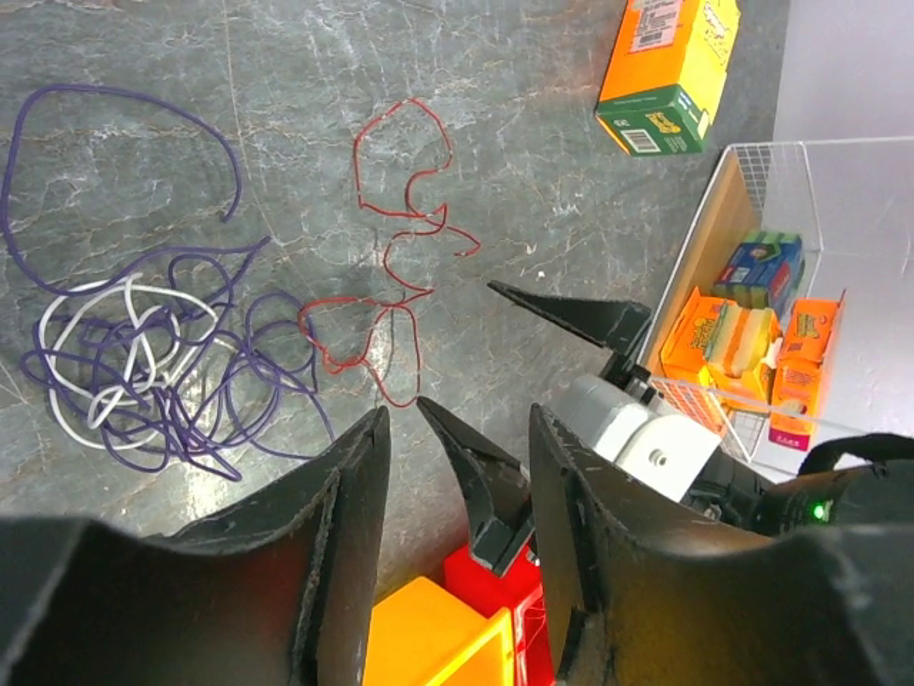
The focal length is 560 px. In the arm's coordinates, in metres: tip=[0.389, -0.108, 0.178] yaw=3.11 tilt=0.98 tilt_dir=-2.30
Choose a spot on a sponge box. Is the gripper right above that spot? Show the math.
Sponge box: at (664, 79)
Where the gripper would land: (217, 341)
Offset right in the image ≈ 0.316 m
Offset up in the image ≈ 0.166 m
Image right, in the arm's axes = (cos(yaw), sin(yaw)) = (cos(3.11), sin(3.11)) = (-1.000, 0.032)
Image up, in the arm's axes = (-sin(yaw), cos(yaw)) = (-0.032, -1.000)
Move = offset right × image right + offset up × image up = 0.316 × (-1.000, 0.032) + 0.166 × (-0.032, -1.000) = (-0.321, -0.156) m
Target = tip + move = (0.389, -0.108) + (-0.321, -0.156) = (0.068, -0.264) m
Length of the move = √((-0.321)² + (-0.156)²) = 0.357 m
Lined up (within 0.02 m)? 0.357 ≥ 0.02, so no
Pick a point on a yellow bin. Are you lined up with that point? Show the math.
Yellow bin: at (430, 639)
Where the gripper would land: (217, 341)
Offset right in the image ≈ 0.095 m
Offset up in the image ≈ -0.190 m
Image right, in the arm's axes = (cos(yaw), sin(yaw)) = (cos(3.11), sin(3.11)) = (-1.000, 0.032)
Image up, in the arm's axes = (-sin(yaw), cos(yaw)) = (-0.032, -1.000)
Move = offset right × image right + offset up × image up = 0.095 × (-1.000, 0.032) + (-0.190) × (-0.032, -1.000) = (-0.089, 0.193) m
Target = tip + move = (0.389, -0.108) + (-0.089, 0.193) = (0.300, 0.085) m
Length of the move = √((-0.089)² + 0.193²) = 0.213 m
Lined up (within 0.02 m)? 0.213 ≥ 0.02, so no
